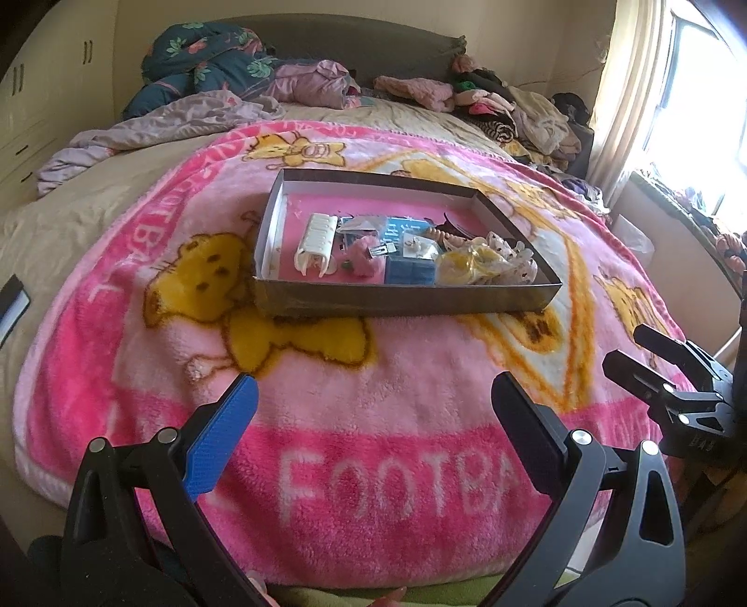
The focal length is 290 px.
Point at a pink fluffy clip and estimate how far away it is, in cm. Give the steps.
Pixel: (364, 266)
Endpoints: (360, 237), (372, 276)
Span in pixels = √((372 − 360)² + (276 − 237)²) = 41 px
Physical span ≈ 3.7 cm
Depth = focal length × physical span / span in pixels = 290 × 3.7 / 41 = 26.2 cm
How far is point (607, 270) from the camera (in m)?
0.419
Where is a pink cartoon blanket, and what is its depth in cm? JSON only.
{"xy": [374, 466], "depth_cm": 16.2}
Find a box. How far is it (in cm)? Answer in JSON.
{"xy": [297, 296], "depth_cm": 20.3}
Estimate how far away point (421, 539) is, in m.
0.137
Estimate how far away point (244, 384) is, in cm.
9.8
